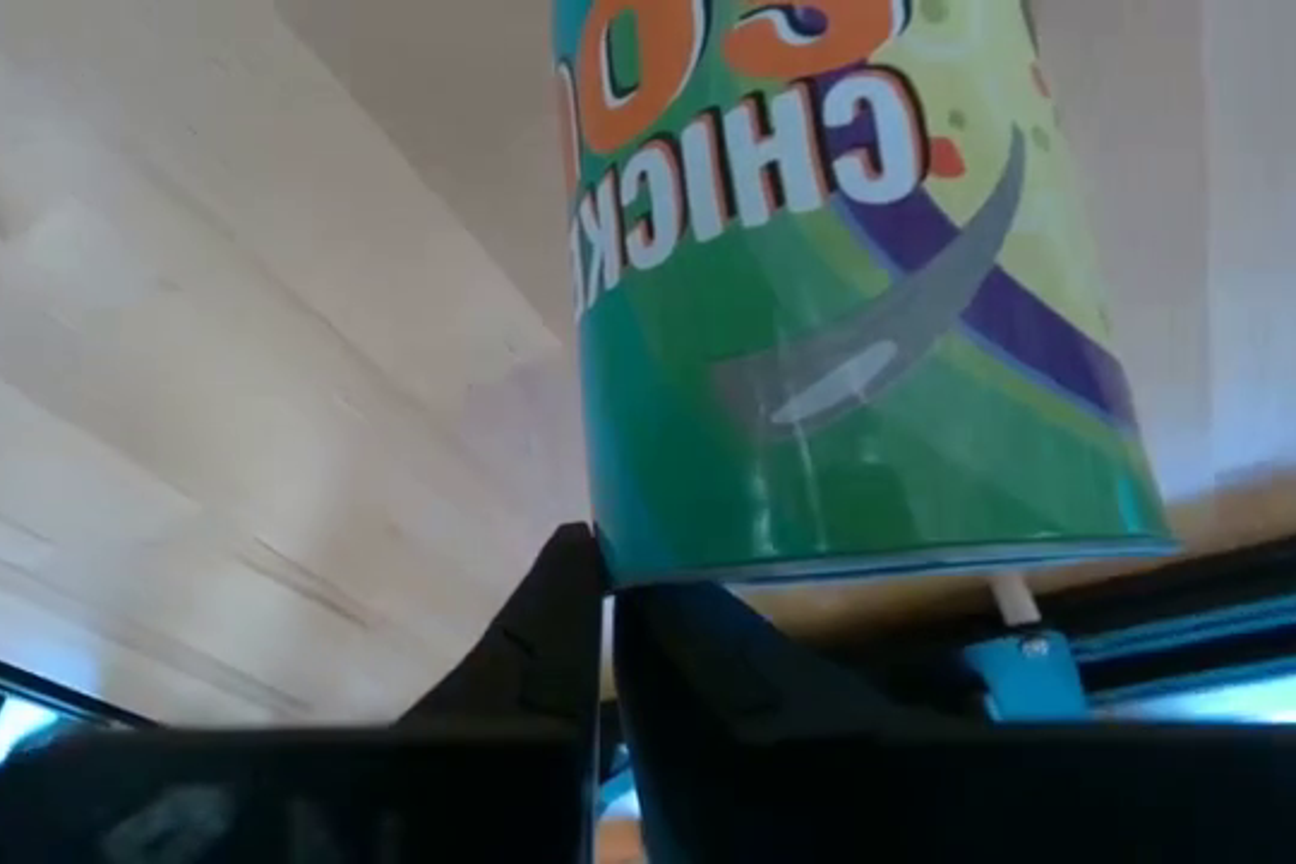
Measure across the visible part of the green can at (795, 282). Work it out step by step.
Actual size ≈ 5.1 cm
Edges: (576, 299), (1095, 259)
Size in pixels = √((1095 − 576)² + (299 − 259)²) = 521 px
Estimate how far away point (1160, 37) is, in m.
0.137
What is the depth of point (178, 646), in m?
0.350
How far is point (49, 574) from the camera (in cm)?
30.5
